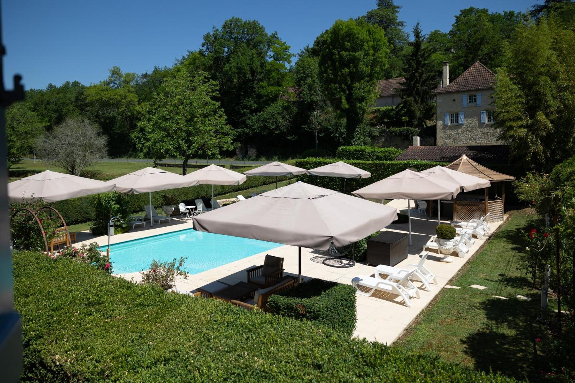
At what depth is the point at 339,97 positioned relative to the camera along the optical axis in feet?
147

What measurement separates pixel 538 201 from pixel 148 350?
1014 centimetres

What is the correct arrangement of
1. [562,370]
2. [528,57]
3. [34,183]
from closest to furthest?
[562,370] → [34,183] → [528,57]

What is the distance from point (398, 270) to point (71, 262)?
7.32 m

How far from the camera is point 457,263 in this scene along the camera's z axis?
11969mm

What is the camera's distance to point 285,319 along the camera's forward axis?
5449mm

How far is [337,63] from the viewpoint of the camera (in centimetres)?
4425

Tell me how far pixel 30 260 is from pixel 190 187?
53.8 feet

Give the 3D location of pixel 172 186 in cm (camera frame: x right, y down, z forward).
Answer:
(-496, -20, 1698)

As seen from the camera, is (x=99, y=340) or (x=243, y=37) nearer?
(x=99, y=340)

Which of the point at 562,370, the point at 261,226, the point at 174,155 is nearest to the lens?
the point at 562,370

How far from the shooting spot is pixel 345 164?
20.8 meters

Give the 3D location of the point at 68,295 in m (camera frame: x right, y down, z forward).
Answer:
(-3.40, 1.62, 6.13)

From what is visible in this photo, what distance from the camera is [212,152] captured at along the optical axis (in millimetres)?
28641

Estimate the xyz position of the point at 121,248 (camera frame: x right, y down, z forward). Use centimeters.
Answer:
(-646, 221, 1530)

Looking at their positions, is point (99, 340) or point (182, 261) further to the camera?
point (182, 261)

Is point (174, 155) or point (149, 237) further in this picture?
point (174, 155)

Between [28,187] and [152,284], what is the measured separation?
10110 mm

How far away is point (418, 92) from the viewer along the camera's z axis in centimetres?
4625

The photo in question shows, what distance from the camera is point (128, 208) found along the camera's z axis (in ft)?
57.3

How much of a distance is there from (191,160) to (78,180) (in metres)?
45.3

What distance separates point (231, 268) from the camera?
12.0 m

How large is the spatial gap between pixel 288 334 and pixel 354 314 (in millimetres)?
2449
